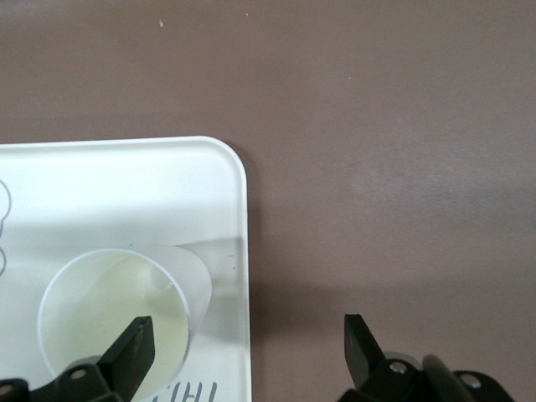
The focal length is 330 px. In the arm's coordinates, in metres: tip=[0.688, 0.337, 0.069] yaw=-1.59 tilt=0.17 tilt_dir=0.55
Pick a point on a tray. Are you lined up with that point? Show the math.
Tray: pixel (75, 198)
Where the gripper would land: (263, 286)
Offset right in the picture ~ -0.141 m
Offset up in the picture ~ 0.067 m
Picture right, in the arm's axes = (cos(yaw), sin(yaw)) = (cos(-1.59), sin(-1.59)) = (-0.019, -1.000)
Picture up, in the arm's axes = (-sin(yaw), cos(yaw)) = (1.000, -0.019)
Move = offset right * picture right + offset up * picture up = -0.141 * (-0.019, -1.000) + 0.067 * (1.000, -0.019) = (0.070, 0.140) m
New position = tip + move = (0.688, 0.337) + (0.070, 0.140) = (0.758, 0.477) m
Distance to move = sqrt(0.070**2 + 0.140**2) = 0.157 m
Lined up (within 0.02 m)? 0.157 >= 0.02, so no
